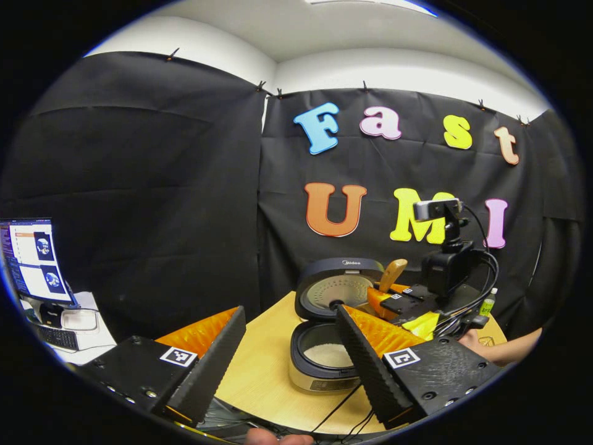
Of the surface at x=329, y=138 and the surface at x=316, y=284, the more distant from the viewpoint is the surface at x=329, y=138.
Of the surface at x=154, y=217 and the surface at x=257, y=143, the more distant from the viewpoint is the surface at x=257, y=143.
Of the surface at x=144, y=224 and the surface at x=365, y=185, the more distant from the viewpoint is the surface at x=365, y=185.
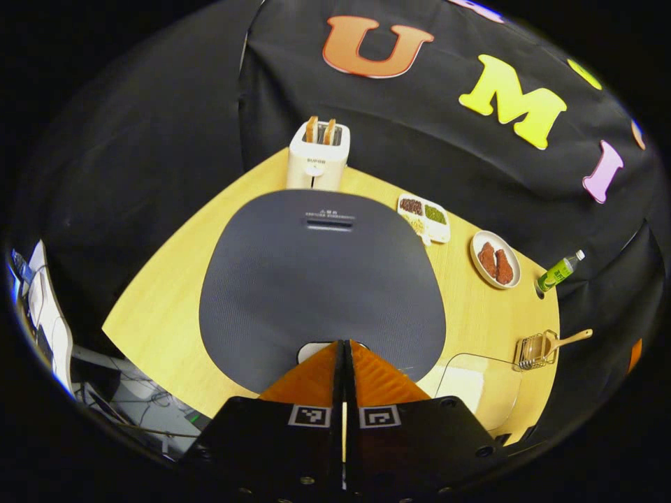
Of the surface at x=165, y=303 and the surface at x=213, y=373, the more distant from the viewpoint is the surface at x=165, y=303.
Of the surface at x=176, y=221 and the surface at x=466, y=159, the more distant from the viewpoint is the surface at x=176, y=221.
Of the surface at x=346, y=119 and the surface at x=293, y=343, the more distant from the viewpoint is the surface at x=346, y=119.
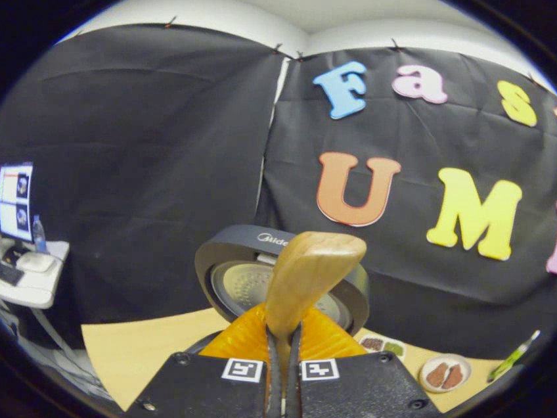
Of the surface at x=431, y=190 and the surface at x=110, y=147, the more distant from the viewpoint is the surface at x=110, y=147.
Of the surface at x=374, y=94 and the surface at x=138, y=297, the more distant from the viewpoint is the surface at x=138, y=297.
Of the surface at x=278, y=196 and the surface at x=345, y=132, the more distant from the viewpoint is the surface at x=278, y=196.
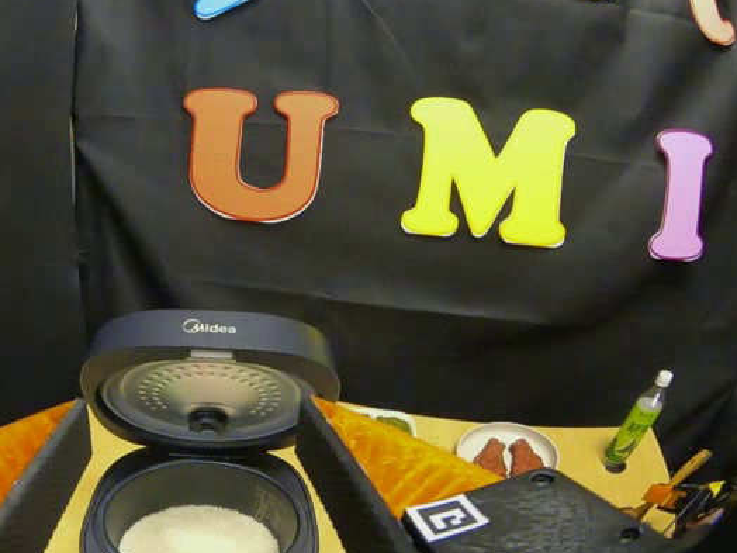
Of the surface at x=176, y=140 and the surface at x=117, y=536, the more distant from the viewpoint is the surface at x=176, y=140.
